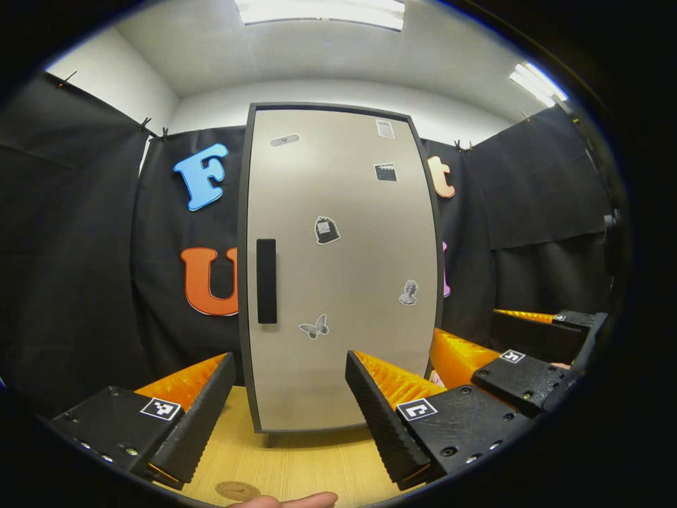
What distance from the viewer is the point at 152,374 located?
23.41 inches

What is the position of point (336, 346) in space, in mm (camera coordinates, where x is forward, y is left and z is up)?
(354, -1, -178)

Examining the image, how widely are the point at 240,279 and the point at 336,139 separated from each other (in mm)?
342

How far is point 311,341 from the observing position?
1.134 feet

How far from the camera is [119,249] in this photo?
0.561 metres

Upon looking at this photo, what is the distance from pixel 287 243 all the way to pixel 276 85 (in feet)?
5.162

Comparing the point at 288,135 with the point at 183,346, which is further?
the point at 183,346

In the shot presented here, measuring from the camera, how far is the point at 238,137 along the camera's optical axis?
86.2cm

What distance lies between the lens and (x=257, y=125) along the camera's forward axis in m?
0.360

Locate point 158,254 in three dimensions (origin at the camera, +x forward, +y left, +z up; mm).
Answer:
(681, 701, 0)

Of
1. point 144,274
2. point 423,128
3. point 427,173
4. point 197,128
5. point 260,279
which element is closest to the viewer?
point 260,279

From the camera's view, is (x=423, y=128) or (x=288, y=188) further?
(x=423, y=128)

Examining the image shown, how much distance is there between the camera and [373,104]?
120.0 cm

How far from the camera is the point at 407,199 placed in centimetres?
40.4

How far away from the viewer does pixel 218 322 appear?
0.703 metres

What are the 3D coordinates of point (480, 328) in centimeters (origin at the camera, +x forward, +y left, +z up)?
(97.3, -78.0, -43.2)

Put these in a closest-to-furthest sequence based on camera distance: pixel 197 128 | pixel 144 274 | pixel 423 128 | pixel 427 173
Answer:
pixel 427 173
pixel 144 274
pixel 197 128
pixel 423 128

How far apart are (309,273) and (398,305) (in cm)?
16.9

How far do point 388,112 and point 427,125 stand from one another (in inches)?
41.63

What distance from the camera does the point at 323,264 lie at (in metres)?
0.361

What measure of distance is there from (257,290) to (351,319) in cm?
16.4

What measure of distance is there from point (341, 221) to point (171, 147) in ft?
3.425

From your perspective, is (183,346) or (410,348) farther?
(183,346)
